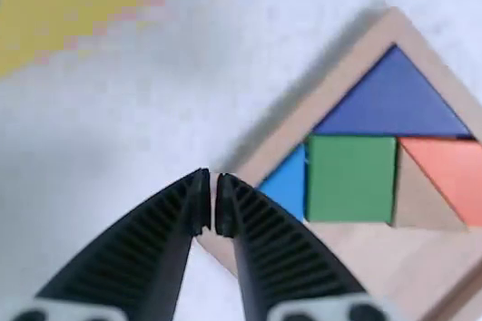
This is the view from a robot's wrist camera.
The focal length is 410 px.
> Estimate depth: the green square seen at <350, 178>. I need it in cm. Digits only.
16.2
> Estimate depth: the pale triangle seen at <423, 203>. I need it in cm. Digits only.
16.9
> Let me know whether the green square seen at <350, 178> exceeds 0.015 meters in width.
Yes
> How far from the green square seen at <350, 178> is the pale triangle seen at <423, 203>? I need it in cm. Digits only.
3.5
